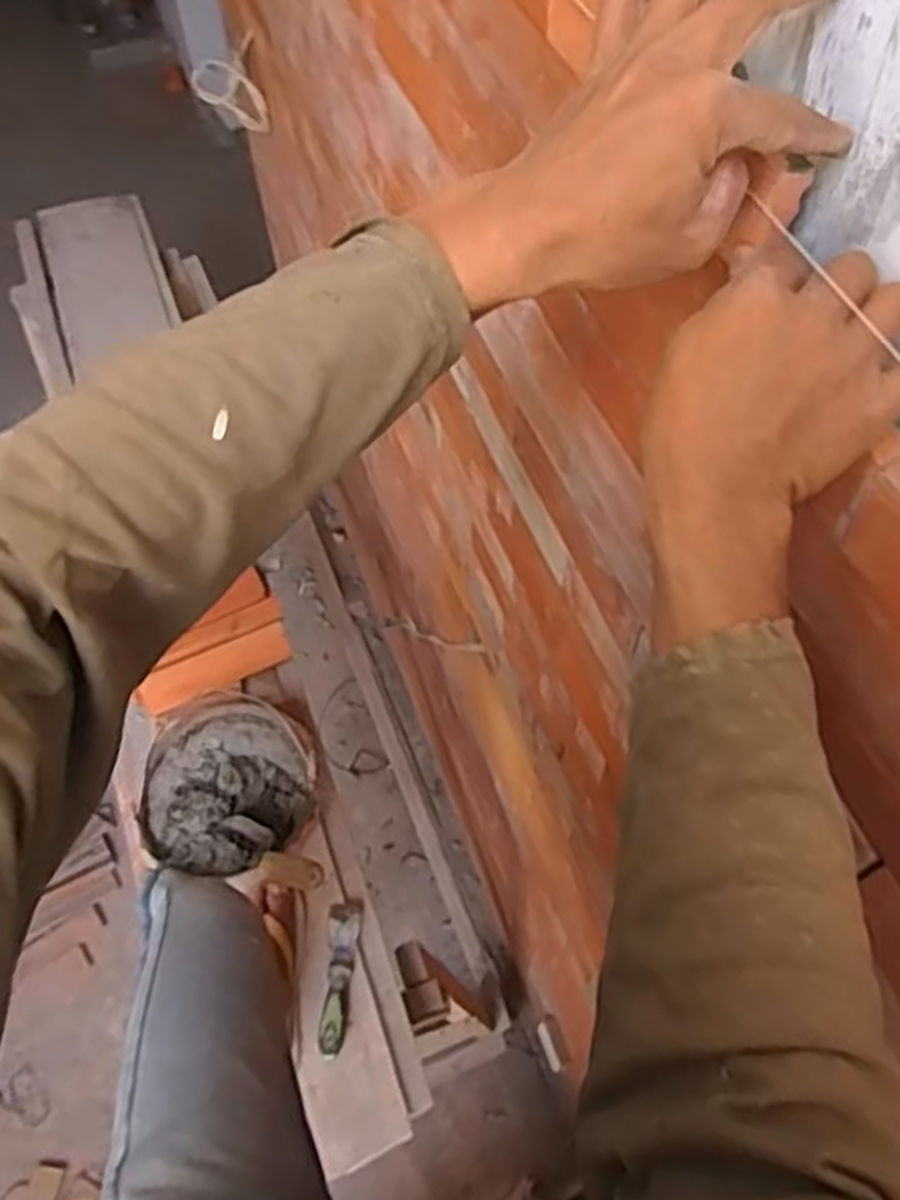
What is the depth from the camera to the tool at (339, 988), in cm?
124.0
